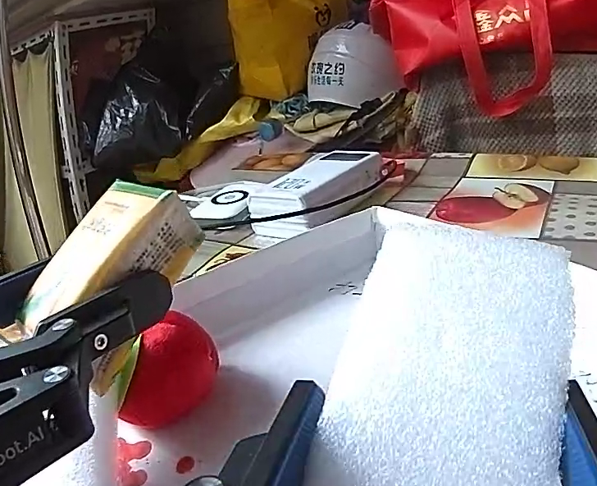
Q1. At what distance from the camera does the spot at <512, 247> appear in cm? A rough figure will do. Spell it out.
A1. Twelve centimetres

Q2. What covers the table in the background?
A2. A tablecloth with a fruit and check pattern

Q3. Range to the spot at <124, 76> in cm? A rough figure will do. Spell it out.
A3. One hundred five centimetres

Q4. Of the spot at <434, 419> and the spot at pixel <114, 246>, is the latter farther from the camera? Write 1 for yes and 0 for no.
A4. 1

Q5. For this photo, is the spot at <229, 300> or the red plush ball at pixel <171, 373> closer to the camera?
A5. The red plush ball at pixel <171, 373>

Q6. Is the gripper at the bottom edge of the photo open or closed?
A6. It is open, with its jaws apart on either side of a white foam block.

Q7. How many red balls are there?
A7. One

